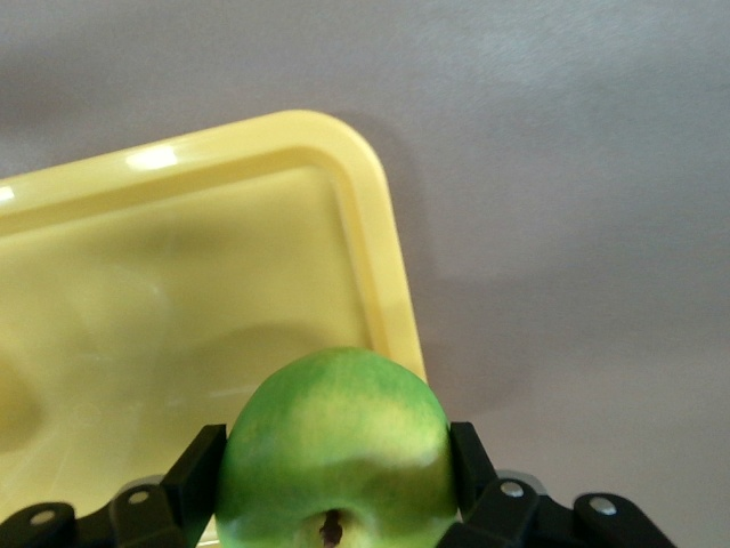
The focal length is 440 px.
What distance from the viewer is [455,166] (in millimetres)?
211

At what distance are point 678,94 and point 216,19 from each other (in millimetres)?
211

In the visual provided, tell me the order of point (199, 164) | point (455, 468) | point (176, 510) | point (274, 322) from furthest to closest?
point (274, 322)
point (199, 164)
point (455, 468)
point (176, 510)

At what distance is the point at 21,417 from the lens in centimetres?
25.1

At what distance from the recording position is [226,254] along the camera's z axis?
22.0 centimetres

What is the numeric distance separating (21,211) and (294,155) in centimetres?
12.3

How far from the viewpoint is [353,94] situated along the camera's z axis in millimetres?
202

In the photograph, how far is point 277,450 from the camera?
0.398ft

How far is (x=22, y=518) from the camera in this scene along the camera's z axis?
97mm

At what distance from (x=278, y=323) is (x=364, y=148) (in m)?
0.103

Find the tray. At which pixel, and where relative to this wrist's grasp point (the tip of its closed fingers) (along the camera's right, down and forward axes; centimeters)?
[171,274], offset (-8.9, -6.0, 6.1)

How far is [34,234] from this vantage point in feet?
0.709

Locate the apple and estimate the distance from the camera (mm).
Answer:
(338,441), 121 mm

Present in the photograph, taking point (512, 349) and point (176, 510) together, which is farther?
point (512, 349)

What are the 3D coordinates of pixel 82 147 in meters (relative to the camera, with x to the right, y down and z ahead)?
(-0.137, -0.062, 0.210)

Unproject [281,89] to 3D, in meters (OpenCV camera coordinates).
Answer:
(-0.040, -0.085, 0.201)

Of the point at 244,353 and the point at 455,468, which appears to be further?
the point at 244,353

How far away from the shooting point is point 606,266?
22.6 cm

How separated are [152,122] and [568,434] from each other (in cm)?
27.9
